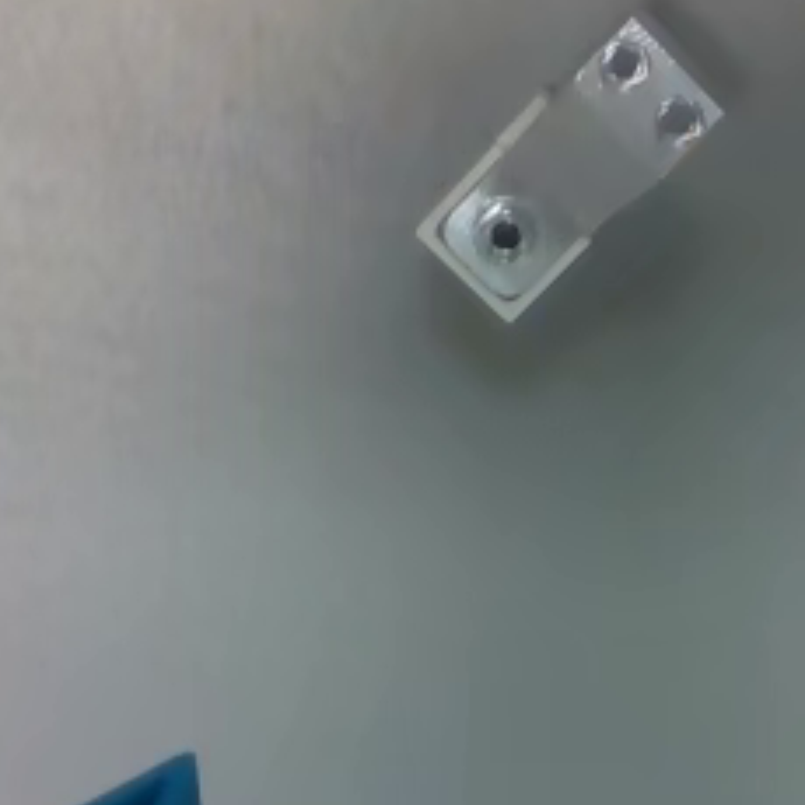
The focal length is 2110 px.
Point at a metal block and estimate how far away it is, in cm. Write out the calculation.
Location: (572, 162)
Endpoints: (456, 275), (678, 61)
Apparent span = sqrt((678 - 456)**2 + (275 - 61)**2) = 308 px
Actual span ~ 5.2 cm
Depth = focal length * actual span / apparent span = 2110 * 5.2 / 308 = 35.6 cm
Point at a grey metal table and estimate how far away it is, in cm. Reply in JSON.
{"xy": [533, 663], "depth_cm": 40.7}
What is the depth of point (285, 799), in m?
0.42
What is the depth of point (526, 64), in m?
0.36
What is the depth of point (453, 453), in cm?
39.0
